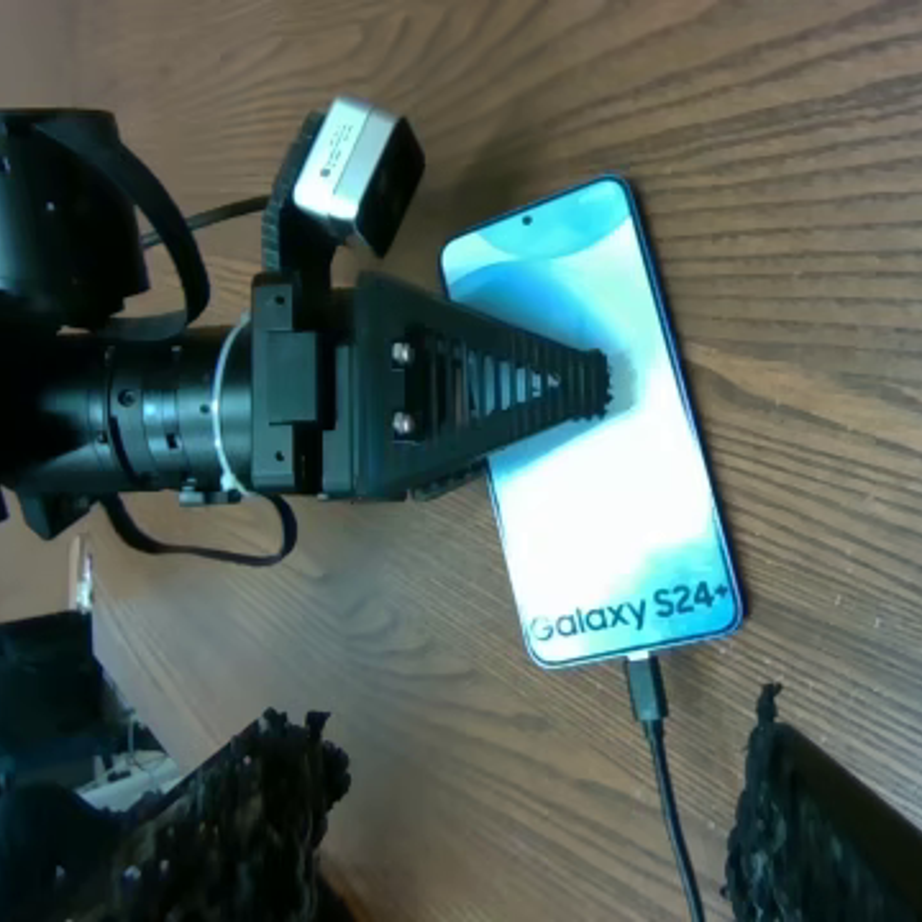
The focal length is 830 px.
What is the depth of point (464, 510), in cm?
37.0
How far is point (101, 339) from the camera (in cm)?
27.0
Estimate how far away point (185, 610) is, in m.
0.629
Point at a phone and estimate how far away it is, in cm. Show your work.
Pixel: (603, 487)
Edge pixels: (530, 206), (641, 651)
Apparent span = √((641 - 530)² + (651 - 206)²) = 459 px
Real span ≈ 16.2 cm
Distance from the camera = focal length × real span / apparent span = 830 × 16.2 / 459 = 29.3 cm
